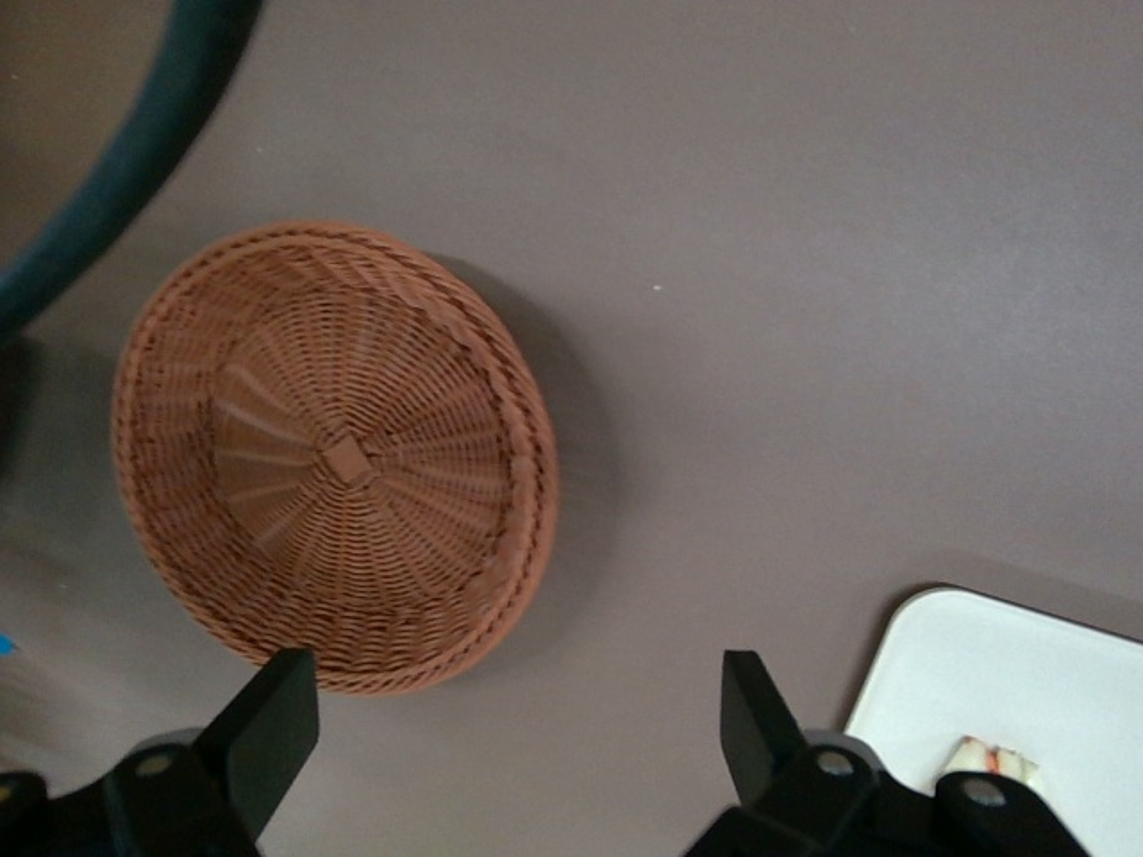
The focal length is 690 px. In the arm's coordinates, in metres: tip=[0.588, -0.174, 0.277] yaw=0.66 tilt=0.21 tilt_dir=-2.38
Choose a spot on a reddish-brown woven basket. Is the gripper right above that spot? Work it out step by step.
Reddish-brown woven basket: at (334, 445)
Where the gripper would land: (643, 442)
Offset right in the picture ≈ -0.200 m
Offset up in the picture ≈ -0.005 m
Picture right, in the arm's axes = (cos(yaw), sin(yaw)) = (cos(0.66), sin(0.66)) = (0.790, 0.613)
Picture up, in the arm's axes = (-sin(yaw), cos(yaw)) = (-0.613, 0.790)
Move = offset right × picture right + offset up × picture up = -0.200 × (0.790, 0.613) + (-0.005) × (-0.613, 0.790) = (-0.155, -0.127) m
New position = tip + move = (0.588, -0.174) + (-0.155, -0.127) = (0.433, -0.301) m
Length of the move = √((-0.155)² + (-0.127)²) = 0.200 m
Lined up (within 0.02 m)? 0.200 ≥ 0.02, so no
